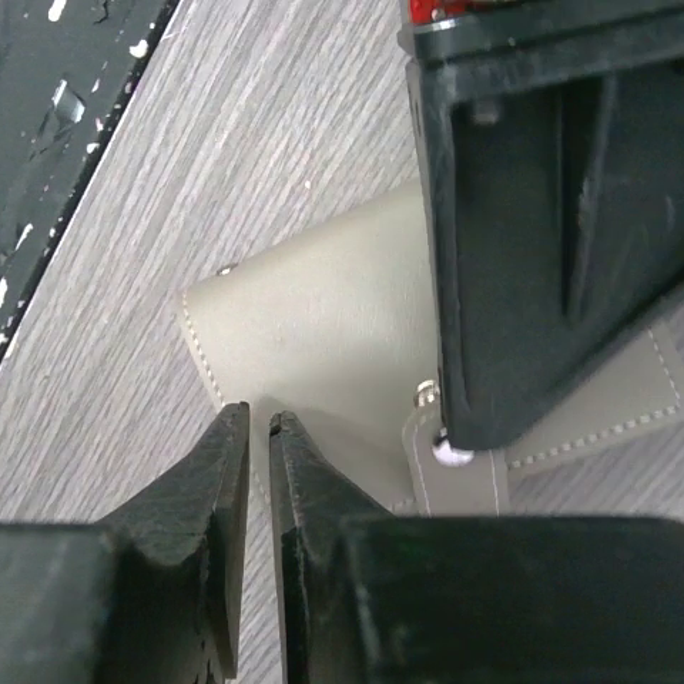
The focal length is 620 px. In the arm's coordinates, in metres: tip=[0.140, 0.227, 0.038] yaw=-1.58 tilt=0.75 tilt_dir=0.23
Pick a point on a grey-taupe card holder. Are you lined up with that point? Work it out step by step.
Grey-taupe card holder: pixel (308, 327)
Going straight down, the gripper lands at: (281, 395)
Gap right in the image: about 0.011 m
Gap up in the image: about 0.023 m
Image right, in the arm's axes = (cos(yaw), sin(yaw)) = (cos(-1.58), sin(-1.58)) = (-0.009, -1.000)
Image up, in the arm's axes = (-sin(yaw), cos(yaw)) = (1.000, -0.009)
Move = gap right * image right + gap up * image up = 0.011 * (-0.009, -1.000) + 0.023 * (1.000, -0.009) = (0.023, -0.011) m
Target = tip + move = (0.140, 0.227) + (0.023, -0.011) = (0.163, 0.216) m
Distance to move = sqrt(0.023^2 + (-0.011)^2) = 0.025 m
Lined up (within 0.02 m)? 0.025 >= 0.02, so no
